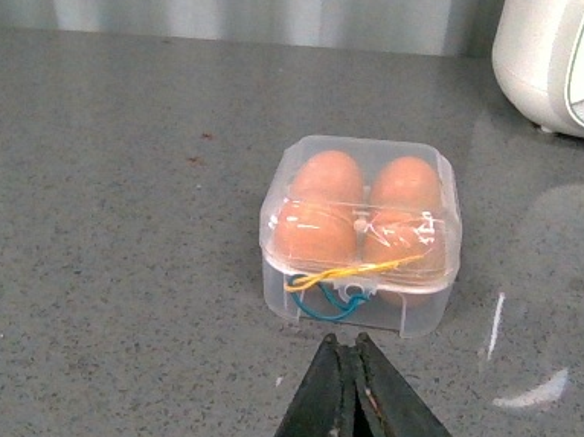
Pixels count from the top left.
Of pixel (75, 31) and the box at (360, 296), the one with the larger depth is pixel (75, 31).
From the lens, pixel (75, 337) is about 29 cm away.
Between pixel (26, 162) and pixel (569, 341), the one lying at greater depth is pixel (26, 162).
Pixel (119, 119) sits 52 cm from the camera.
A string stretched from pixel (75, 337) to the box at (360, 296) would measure 14 cm.
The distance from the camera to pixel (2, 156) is 45 cm.
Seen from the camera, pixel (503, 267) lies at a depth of 36 cm.
